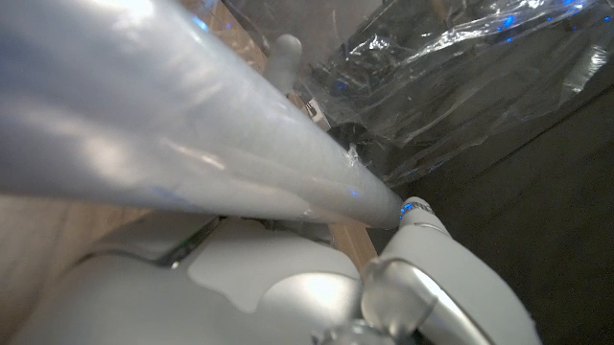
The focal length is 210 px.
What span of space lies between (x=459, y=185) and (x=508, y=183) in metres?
0.09

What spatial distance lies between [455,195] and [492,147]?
14.3 centimetres

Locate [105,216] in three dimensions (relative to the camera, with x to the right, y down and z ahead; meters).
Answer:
(-0.118, 0.019, 0.122)

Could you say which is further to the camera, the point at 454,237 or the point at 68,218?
the point at 454,237

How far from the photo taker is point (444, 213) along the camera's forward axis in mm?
540

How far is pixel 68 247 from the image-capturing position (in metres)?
0.10

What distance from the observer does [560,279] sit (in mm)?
386

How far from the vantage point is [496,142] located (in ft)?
1.75

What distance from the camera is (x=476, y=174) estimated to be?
20.93 inches

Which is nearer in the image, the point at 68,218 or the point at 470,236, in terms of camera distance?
the point at 68,218

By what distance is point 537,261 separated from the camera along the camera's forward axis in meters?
0.41

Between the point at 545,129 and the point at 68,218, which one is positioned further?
the point at 545,129

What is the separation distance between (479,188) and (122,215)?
2.133ft

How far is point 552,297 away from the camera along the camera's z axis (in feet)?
1.26

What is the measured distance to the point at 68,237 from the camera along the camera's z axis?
0.346ft

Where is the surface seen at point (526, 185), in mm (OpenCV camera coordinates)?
(472, 11, 467)

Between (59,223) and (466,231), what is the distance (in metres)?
0.63
